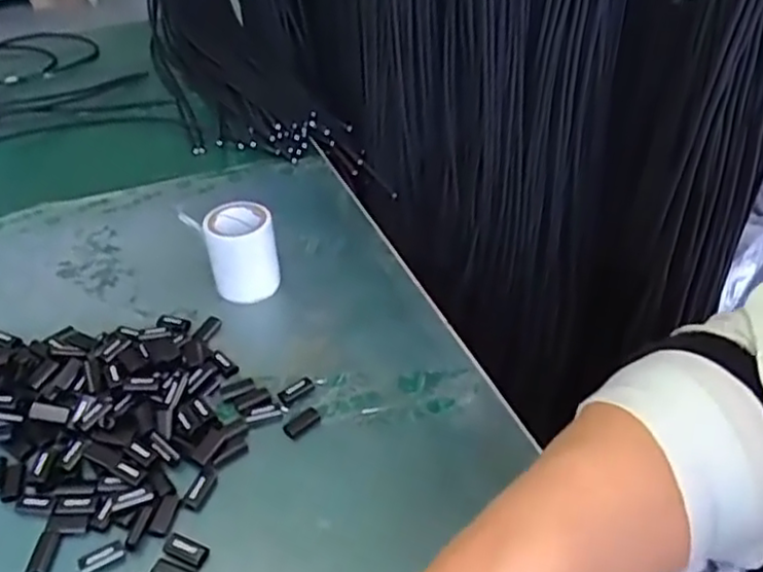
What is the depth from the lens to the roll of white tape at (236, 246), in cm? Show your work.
Edges: (241, 200), (241, 303)
Actual size across the view: about 6.6 cm
Size in the image = 303 - 200 = 103 px
Focal length: about 690 px
Depth = focal length * actual size / size in the image = 690 * 6.6 / 103 = 44.2 cm
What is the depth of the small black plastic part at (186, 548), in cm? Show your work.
Edges: (166, 540), (205, 560)
Actual size across the view: about 2.0 cm
Size in the image = sqrt((205 - 166)^2 + (560 - 540)^2) = 44 px
Depth = focal length * actual size / size in the image = 690 * 2.0 / 44 = 31.4 cm
